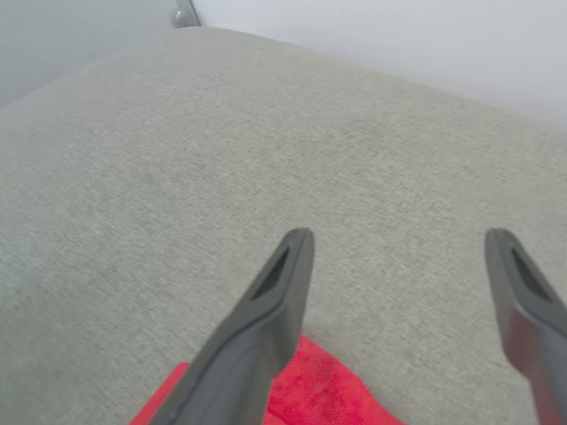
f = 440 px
In this picture, how far from the camera is the point at x=54, y=407 in meters? Answer in JSON.
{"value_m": 0.279}
how far the point at x=54, y=407 from the point at x=271, y=111
(Unit: meters) Answer in JSON.
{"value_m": 0.289}
In terms of distance to the camera, which is greater: the point at x=446, y=127 or the point at x=271, y=111? Answer in JSON.
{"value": "point at x=271, y=111"}
Measure the straight-line distance from the point at x=457, y=389 to the point at x=446, y=127. (Unit: meters) Answer in JSON.
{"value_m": 0.246}
How far is the point at x=78, y=357 from the point at x=527, y=360 in meters? Answer in JSON.
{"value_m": 0.283}
